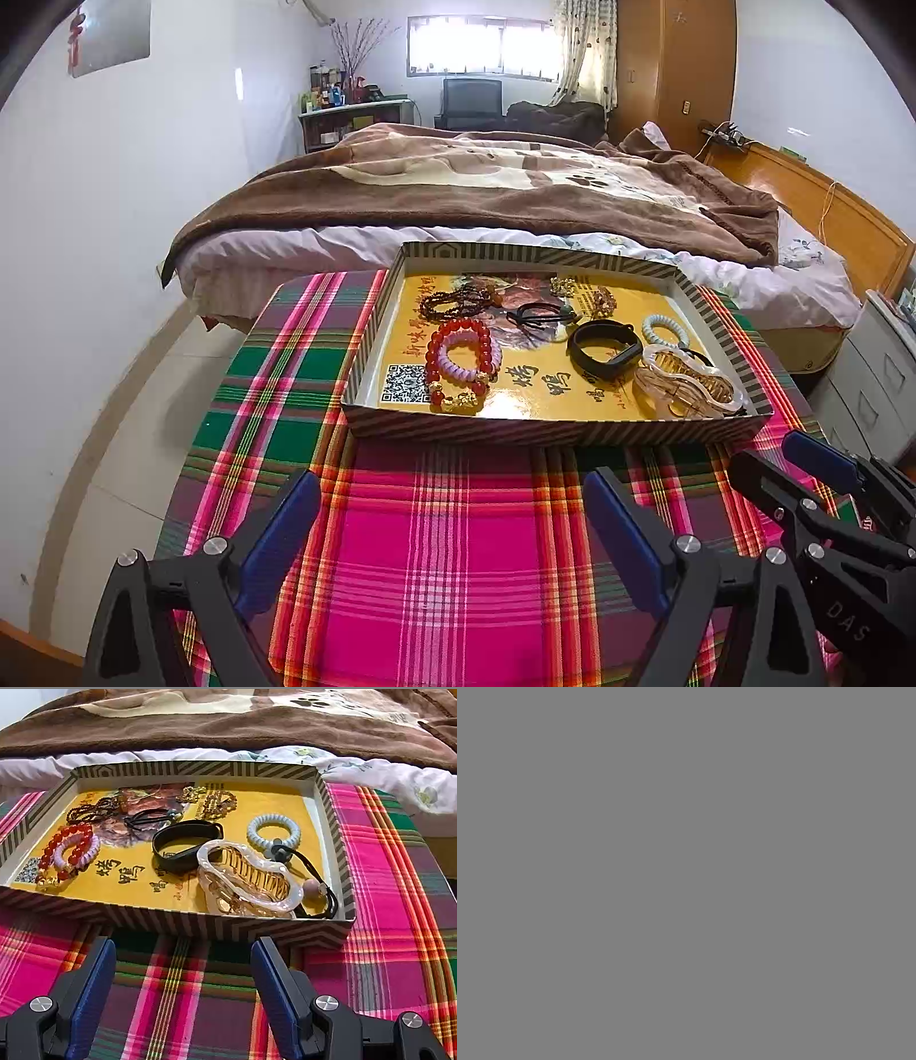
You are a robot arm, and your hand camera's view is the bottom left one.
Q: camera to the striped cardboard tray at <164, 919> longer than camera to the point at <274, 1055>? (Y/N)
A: Y
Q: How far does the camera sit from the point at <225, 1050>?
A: I'd estimate 16.2 centimeters.
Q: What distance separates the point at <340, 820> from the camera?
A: 32.8 centimeters or so.
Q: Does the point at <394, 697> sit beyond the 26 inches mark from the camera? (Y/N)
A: Y
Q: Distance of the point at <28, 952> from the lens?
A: Roughly 20.4 centimeters from the viewpoint.
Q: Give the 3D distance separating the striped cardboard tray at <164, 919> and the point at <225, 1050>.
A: I'd say 9.5 centimeters.
